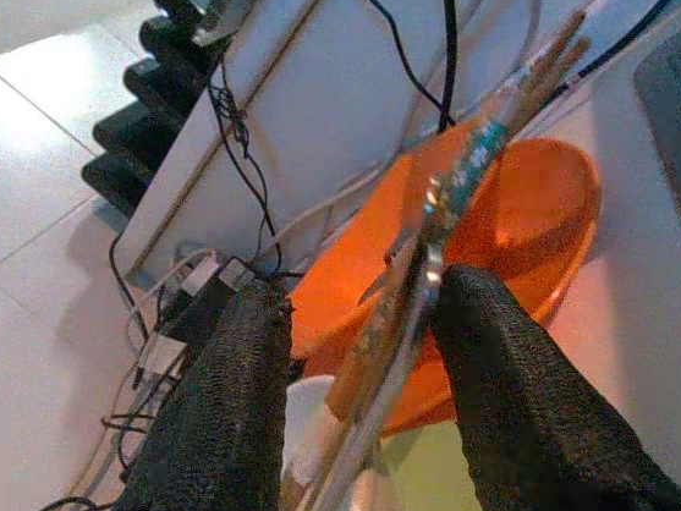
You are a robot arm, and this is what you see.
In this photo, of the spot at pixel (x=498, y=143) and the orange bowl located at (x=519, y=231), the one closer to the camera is the spot at pixel (x=498, y=143).
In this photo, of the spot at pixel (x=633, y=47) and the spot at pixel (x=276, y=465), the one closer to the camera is the spot at pixel (x=276, y=465).
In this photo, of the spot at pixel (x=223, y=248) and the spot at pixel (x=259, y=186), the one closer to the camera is the spot at pixel (x=259, y=186).
